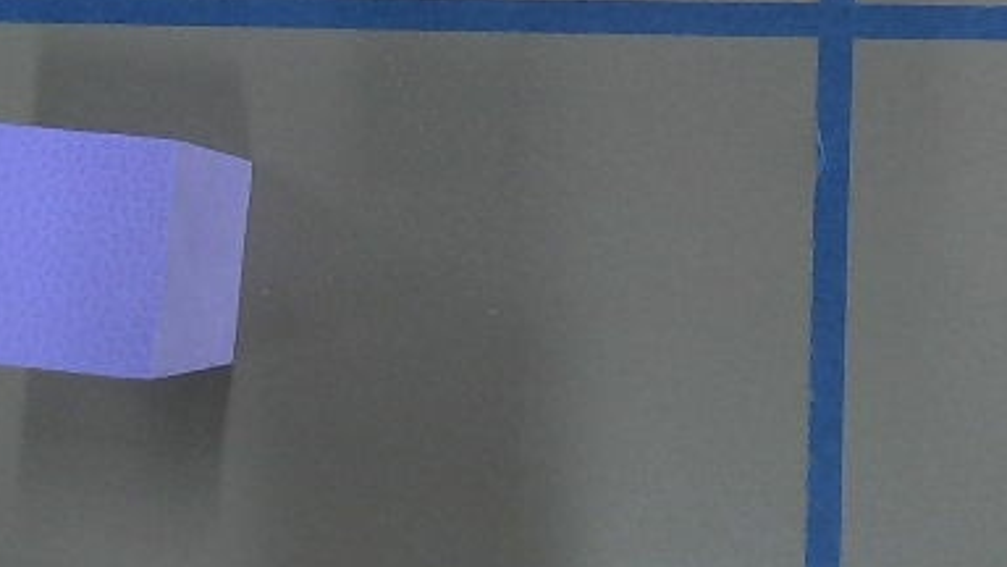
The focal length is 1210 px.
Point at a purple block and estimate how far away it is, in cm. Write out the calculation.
Location: (87, 250)
Edges: (77, 370), (99, 135)
Apparent size = sqrt((99 - 77)^2 + (370 - 135)^2) = 236 px
True size: about 5.9 cm
Distance = focal length * true size / apparent size = 1210 * 5.9 / 236 = 30.2 cm
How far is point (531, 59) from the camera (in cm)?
35.8
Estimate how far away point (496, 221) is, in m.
0.357
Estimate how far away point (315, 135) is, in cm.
36.2
